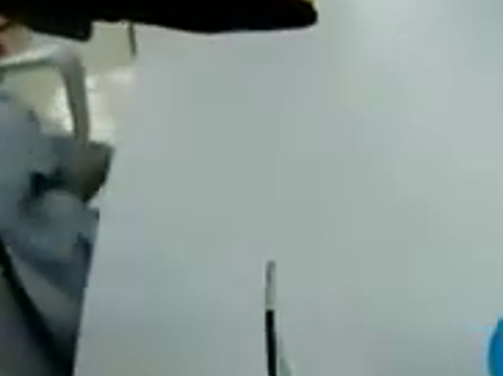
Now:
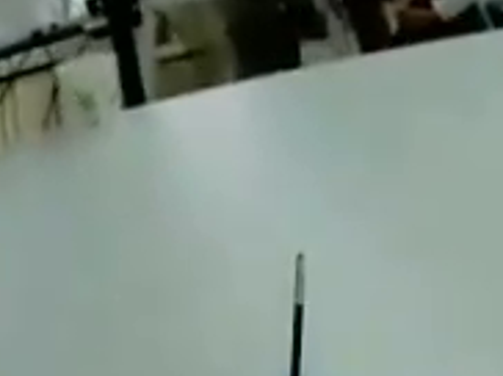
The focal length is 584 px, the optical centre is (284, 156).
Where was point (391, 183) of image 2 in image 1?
out of view
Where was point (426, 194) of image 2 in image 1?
out of view
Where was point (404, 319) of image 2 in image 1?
out of view
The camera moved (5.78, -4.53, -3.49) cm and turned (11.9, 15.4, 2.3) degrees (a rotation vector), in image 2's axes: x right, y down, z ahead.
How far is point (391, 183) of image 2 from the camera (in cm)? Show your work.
In image 1: out of view, so can't triangulate
Depth ≈ 45.2 cm
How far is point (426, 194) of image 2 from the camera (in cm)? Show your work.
In image 1: out of view, so can't triangulate
Depth ≈ 43.2 cm
